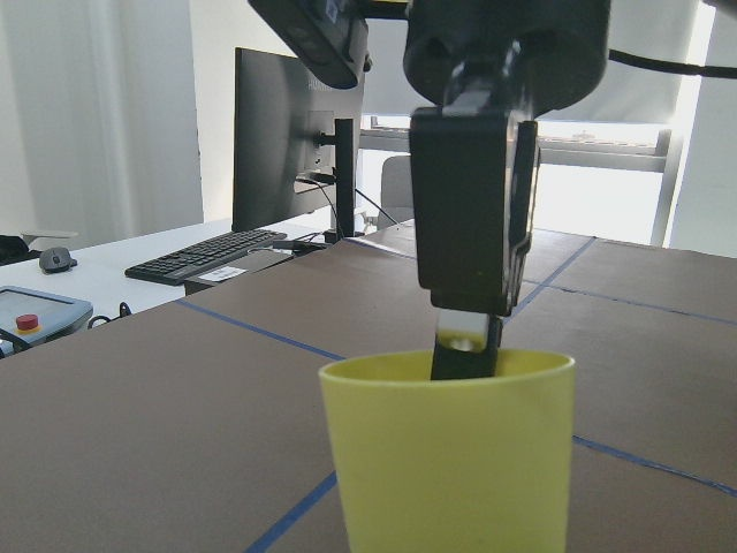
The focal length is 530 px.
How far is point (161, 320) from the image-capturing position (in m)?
0.680

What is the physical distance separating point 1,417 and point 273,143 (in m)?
0.667

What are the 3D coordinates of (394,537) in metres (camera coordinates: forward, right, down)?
(0.185, 0.009, 0.089)

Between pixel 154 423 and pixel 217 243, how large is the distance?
2.935 feet

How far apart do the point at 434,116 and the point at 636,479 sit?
379 mm

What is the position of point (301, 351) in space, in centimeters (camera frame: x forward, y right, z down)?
(61.0, -7.7, 8.4)

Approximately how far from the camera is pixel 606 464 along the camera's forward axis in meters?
0.436

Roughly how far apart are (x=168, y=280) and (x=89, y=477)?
2.349 feet

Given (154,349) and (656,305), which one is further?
(656,305)

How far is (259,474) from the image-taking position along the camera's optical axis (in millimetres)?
412

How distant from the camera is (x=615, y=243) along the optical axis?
1.123 metres

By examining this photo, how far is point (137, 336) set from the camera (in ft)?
2.069

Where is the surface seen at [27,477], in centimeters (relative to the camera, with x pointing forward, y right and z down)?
(39.9, -25.7, 14.9)

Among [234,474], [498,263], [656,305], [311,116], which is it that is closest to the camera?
[498,263]

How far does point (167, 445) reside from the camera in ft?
1.451

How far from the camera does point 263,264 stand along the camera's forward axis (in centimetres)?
101.5

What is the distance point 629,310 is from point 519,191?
25.59 inches

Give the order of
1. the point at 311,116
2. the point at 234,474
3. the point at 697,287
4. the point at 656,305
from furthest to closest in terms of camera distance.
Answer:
1. the point at 311,116
2. the point at 697,287
3. the point at 656,305
4. the point at 234,474

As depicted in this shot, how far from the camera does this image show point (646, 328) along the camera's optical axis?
70.3 centimetres

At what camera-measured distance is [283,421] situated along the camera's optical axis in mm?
481

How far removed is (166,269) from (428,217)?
1044 millimetres

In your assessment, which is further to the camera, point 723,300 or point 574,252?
point 574,252
